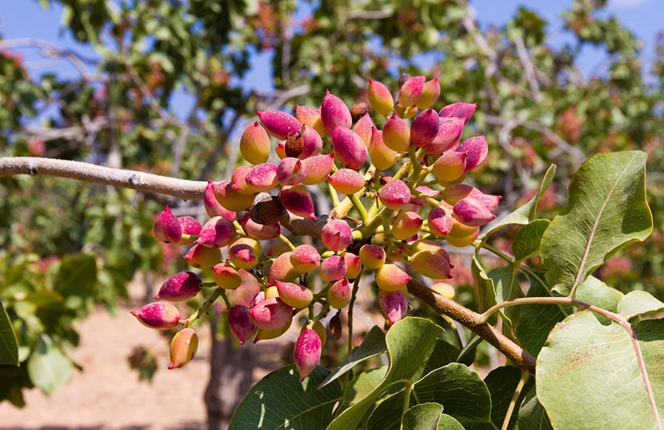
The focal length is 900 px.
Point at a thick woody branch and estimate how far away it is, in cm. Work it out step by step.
Location: (474, 324)
Opposite edges: (408, 283), (534, 366)
Apparent span = √((534 − 408)² + (366 − 283)²) = 151 px
Actual span ≈ 6.1 cm
Distance from the camera = focal length × actual span ÷ apparent span = 900 × 6.1 ÷ 151 = 36.4 cm
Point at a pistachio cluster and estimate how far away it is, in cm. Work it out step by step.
Location: (362, 224)
Opposite edges: (145, 324), (484, 138)
Apparent span = √((484 − 145)² + (324 − 138)²) = 387 px
Actual span ≈ 16.3 cm
Distance from the camera = focal length × actual span ÷ apparent span = 900 × 16.3 ÷ 387 = 37.9 cm
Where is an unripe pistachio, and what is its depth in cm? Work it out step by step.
Location: (307, 352)
Opposite edges: (301, 381), (310, 328)
Apparent span = √((310 − 301)² + (381 − 328)²) = 54 px
Actual span ≈ 2.2 cm
Distance from the camera = focal length × actual span ÷ apparent span = 900 × 2.2 ÷ 54 = 36.7 cm
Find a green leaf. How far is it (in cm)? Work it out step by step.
Location: (596, 218)
Opposite edges: (554, 290), (639, 151)
Apparent span = √((639 − 554)² + (290 − 151)²) = 163 px
Actual span ≈ 6.7 cm
Distance from the camera = focal length × actual span ÷ apparent span = 900 × 6.7 ÷ 163 = 37.0 cm
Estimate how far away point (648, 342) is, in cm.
33.2
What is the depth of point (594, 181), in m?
0.37
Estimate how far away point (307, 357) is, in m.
0.36
